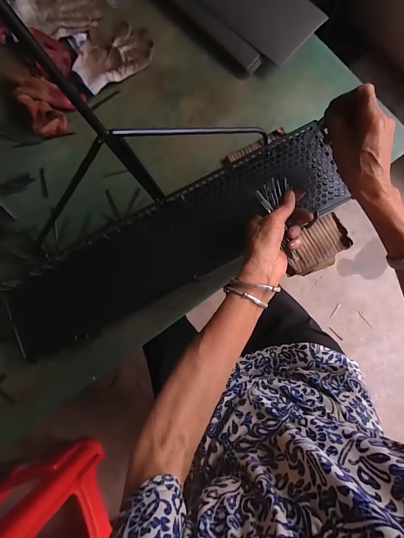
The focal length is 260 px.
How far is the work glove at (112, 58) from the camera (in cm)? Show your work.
Edge pixels: (73, 72), (148, 33)
Physical size ≈ 17.1 cm
Size in the image = sqrt((148 - 73)^2 + (72 - 33)^2) = 85 px
Depth = focal length * physical size / size in the image = 260 * 17.1 / 85 = 52.3 cm
